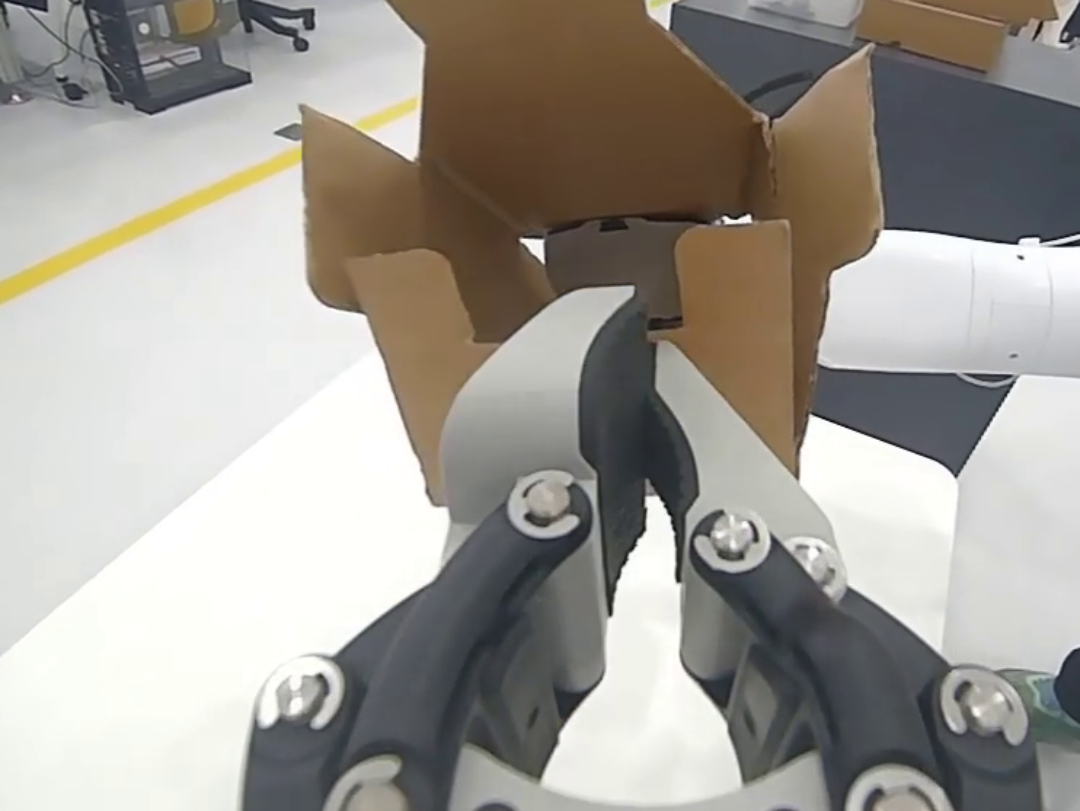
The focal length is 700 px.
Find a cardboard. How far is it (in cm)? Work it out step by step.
Pixel: (898, 24)
Opposite edges: (861, 11), (1000, 49)
Apparent span = √((1000 − 861)² + (49 − 11)²) = 144 px
Physical span ≈ 21.2 cm
Distance = focal length × physical span ÷ apparent span = 700 × 21.2 ÷ 144 = 103.1 cm
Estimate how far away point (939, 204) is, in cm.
108.4
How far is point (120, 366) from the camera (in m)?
1.564
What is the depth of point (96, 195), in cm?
207.4
